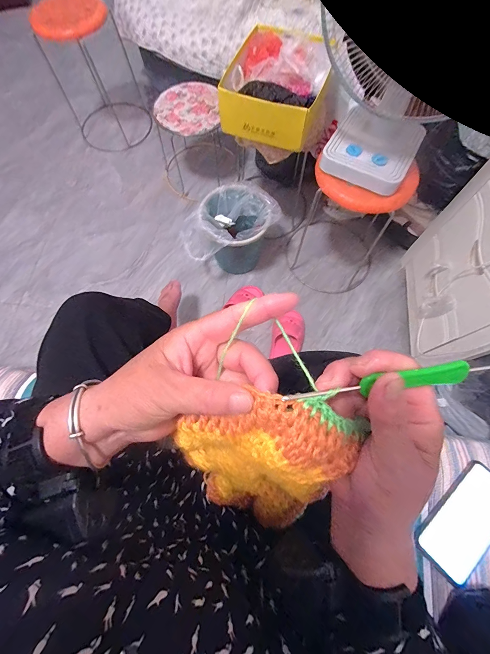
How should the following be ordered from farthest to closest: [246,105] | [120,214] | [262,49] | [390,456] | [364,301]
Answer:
[120,214] → [364,301] → [262,49] → [246,105] → [390,456]

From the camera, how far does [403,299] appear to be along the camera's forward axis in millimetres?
1147

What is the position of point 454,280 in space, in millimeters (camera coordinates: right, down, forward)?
(629, -139, 861)

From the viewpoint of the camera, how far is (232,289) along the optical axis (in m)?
1.146

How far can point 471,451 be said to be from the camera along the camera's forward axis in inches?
18.23

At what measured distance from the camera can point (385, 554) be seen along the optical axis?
0.183 meters

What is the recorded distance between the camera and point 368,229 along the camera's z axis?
1227mm

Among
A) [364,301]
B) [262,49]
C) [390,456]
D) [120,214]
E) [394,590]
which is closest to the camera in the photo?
[390,456]

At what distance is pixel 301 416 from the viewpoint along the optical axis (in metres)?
0.164

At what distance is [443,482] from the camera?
44.5 cm

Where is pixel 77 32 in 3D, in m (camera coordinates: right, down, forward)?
(-0.689, -1.211, 1.178)

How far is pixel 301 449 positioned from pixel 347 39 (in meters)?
1.195

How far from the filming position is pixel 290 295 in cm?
18.9

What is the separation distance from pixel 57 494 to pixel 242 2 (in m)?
1.892

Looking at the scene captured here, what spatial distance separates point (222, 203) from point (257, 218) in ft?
0.451

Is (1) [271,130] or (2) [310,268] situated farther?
(2) [310,268]

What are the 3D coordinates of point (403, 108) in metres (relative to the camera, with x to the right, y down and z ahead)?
(0.437, -0.602, 0.791)

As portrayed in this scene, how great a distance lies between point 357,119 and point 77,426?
1.047 meters

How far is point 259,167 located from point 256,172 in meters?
0.028

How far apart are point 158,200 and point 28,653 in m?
1.448

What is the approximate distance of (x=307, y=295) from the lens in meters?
1.165

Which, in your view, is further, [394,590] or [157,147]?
[157,147]

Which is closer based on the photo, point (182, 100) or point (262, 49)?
point (262, 49)
